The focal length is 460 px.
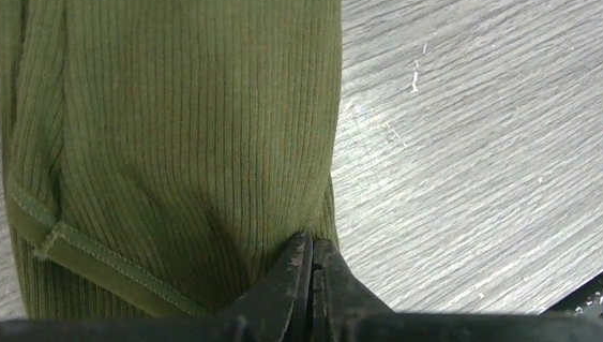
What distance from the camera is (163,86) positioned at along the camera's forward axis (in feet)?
0.423

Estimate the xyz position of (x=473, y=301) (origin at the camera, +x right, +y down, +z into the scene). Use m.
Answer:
(0.070, 0.053, 0.181)

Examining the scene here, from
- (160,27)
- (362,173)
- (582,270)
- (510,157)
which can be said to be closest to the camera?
(160,27)

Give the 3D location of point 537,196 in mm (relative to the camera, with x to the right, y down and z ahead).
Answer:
(97, 11, 186)

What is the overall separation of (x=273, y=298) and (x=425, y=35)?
112 millimetres

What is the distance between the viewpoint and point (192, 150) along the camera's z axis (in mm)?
132

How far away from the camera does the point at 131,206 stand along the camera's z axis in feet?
0.433

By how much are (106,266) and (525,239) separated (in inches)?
6.22

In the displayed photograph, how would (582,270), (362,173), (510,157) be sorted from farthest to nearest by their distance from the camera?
(582,270) → (510,157) → (362,173)

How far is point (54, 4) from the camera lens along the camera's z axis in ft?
0.401

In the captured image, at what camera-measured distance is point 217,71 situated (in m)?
0.131

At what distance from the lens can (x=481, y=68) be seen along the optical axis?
0.170m

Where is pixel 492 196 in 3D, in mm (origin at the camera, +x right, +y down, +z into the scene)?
(75, 10, 178)

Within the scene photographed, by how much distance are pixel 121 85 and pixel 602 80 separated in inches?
7.36

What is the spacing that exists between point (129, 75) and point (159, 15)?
0.060 ft

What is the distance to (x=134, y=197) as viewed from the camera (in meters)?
0.132

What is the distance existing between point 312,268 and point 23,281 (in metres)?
0.079

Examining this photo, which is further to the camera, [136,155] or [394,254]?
[394,254]

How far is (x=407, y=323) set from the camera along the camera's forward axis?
0.034 meters

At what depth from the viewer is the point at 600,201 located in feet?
0.652

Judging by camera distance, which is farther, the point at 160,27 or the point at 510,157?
the point at 510,157

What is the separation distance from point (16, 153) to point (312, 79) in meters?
0.083

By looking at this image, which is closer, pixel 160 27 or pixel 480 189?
pixel 160 27
